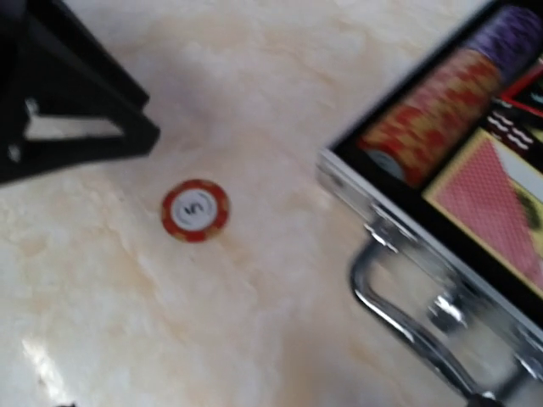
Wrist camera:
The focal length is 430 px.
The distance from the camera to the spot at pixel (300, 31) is 0.314 m.
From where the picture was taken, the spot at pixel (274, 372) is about 0.208 m away.
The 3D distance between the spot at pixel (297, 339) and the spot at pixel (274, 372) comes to 0.020 m.
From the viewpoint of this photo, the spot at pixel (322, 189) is 0.253 m away.
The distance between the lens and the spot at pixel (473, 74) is 0.234 m.
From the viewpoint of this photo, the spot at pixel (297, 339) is 0.215 m away.
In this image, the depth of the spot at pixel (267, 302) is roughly 0.224 m.
